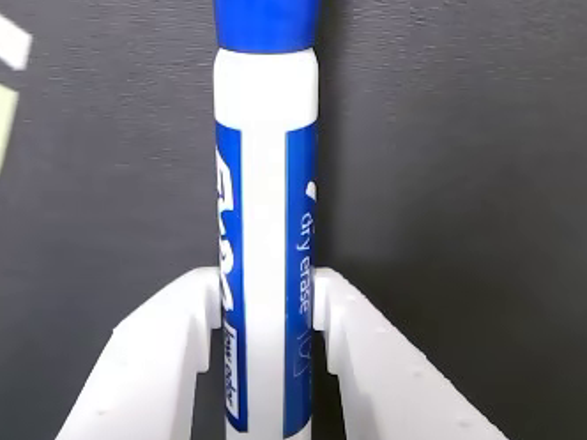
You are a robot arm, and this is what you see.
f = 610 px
Need depth of the blue marker @ (x=266, y=159) from the camera.
A. 13.5 centimetres B. 9.6 centimetres
B
What's the depth to point (x=570, y=290)?
A. 11.9 centimetres B. 40.9 centimetres C. 22.1 centimetres
A
How far does point (x=580, y=25) lie from the point of view of this shot?
A. 10.0 centimetres B. 53.5 centimetres C. 17.5 centimetres D. 30.6 centimetres
A
Compute the norm of the vector from point (x=404, y=69) to the blue marker @ (x=266, y=159).
A. 1.7 centimetres B. 3.1 centimetres
B
